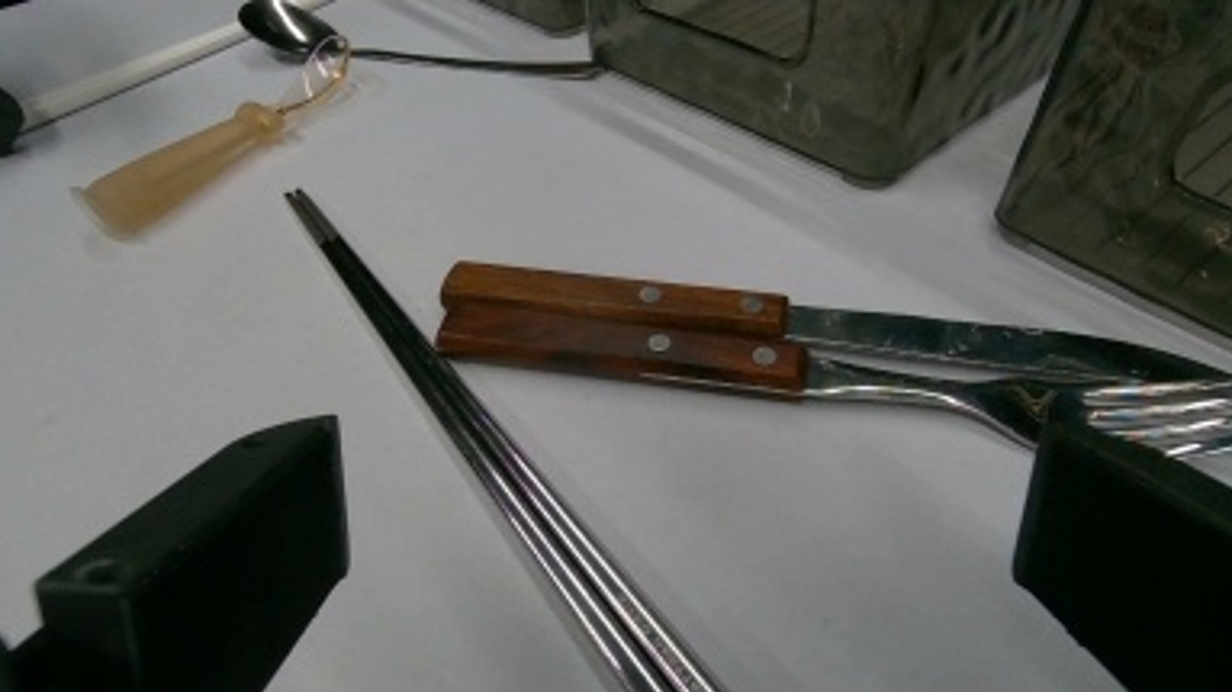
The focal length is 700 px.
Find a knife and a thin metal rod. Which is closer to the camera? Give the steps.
Knife: pixel (680, 307), depth ≈ 18.5 cm
Thin metal rod: pixel (535, 510), depth ≈ 16.1 cm
Comparison: 16.1 < 18.5
Answer: thin metal rod
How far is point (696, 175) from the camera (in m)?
0.24
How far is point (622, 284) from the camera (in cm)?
19.3
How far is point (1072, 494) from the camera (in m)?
0.08
